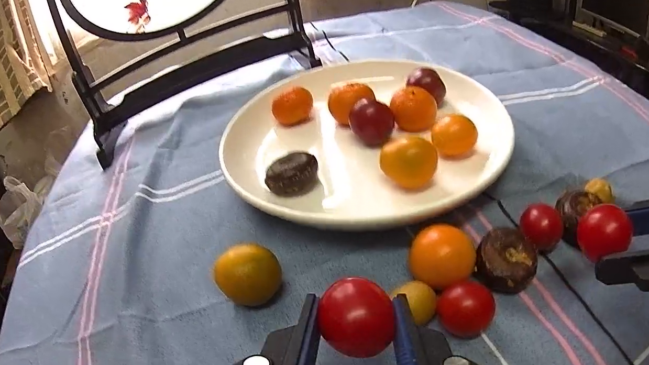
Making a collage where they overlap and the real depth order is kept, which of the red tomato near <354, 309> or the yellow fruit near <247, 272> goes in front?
the red tomato

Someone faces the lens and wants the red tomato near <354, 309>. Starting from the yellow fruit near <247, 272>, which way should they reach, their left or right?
left

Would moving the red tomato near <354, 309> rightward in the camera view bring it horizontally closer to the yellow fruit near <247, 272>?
no

